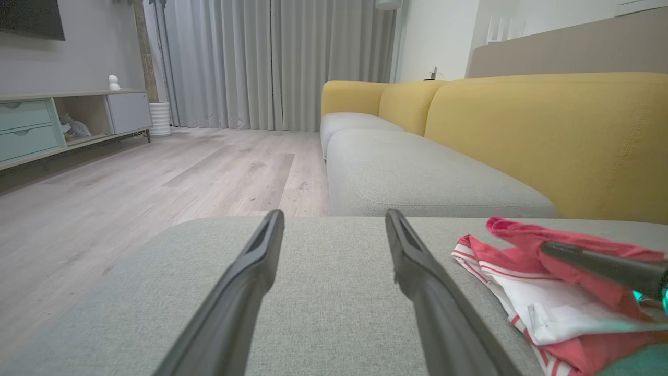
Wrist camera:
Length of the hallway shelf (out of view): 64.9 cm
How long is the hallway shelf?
64.9 cm
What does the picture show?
A living room with a yellow and grey sofa, a low cabinet and grey curtains, seen past a gripper's dark fingers, with red and white fabric lying on a grey surface.
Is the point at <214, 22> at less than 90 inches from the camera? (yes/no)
no
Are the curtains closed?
Yes, the grey curtains are drawn closed.
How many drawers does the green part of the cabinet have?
It has two drawers.
